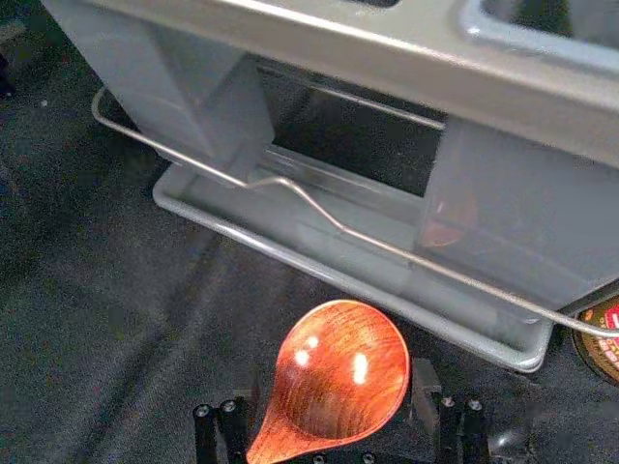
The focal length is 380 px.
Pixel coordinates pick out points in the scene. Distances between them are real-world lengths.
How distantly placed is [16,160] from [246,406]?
26.8 cm

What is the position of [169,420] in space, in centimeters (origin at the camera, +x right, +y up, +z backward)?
(-7.3, -9.9, -19.8)

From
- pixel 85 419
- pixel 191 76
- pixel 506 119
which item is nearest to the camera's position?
pixel 506 119

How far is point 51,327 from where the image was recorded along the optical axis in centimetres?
22.6

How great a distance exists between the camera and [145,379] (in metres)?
0.208

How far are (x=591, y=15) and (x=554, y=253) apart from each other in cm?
6.2

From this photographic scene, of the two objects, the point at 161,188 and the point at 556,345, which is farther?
the point at 161,188

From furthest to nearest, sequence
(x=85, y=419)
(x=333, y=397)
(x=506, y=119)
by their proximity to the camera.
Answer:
1. (x=85, y=419)
2. (x=333, y=397)
3. (x=506, y=119)

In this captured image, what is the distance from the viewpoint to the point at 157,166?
0.266m

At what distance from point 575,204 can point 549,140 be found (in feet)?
0.100

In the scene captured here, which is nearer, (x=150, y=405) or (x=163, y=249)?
(x=150, y=405)

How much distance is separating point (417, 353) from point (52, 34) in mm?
403

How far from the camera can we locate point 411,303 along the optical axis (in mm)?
198

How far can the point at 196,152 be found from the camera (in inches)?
7.00

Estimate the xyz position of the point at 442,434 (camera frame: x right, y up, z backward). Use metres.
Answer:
(0.045, -0.068, -0.127)

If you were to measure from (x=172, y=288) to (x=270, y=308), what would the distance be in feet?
0.202

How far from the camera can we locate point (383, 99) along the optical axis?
266 mm

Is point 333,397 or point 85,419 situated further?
point 85,419

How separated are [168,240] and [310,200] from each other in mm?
140

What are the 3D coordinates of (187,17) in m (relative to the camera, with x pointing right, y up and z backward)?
(-0.029, 0.051, -0.089)

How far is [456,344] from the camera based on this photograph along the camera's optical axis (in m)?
0.193

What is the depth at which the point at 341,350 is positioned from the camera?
18.6 centimetres

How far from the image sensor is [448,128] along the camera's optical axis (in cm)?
9.2
